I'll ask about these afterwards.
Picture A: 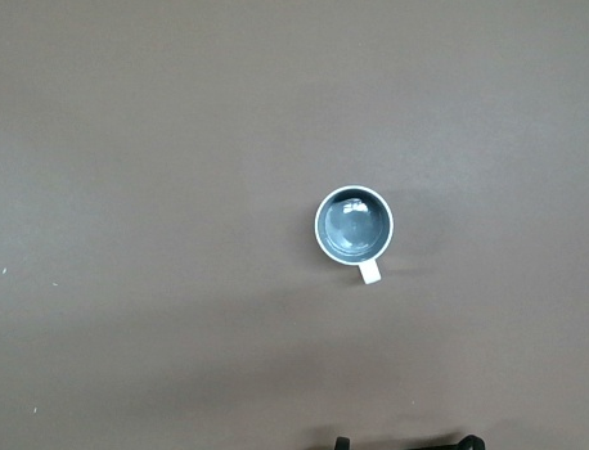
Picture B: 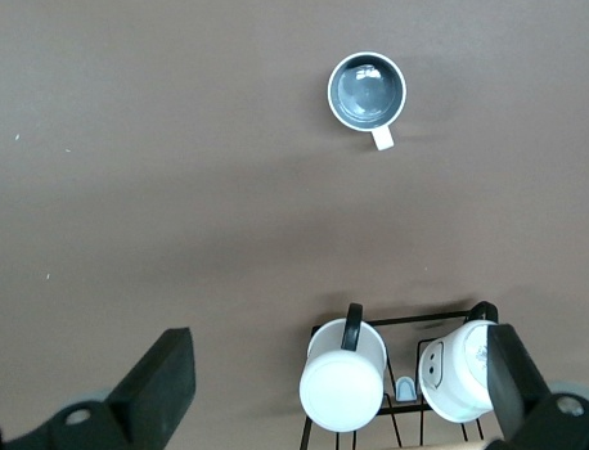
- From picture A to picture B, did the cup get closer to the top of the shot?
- Yes.
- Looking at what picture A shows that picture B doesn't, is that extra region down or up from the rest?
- Up.
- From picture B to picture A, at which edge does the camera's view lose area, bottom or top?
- Bottom.
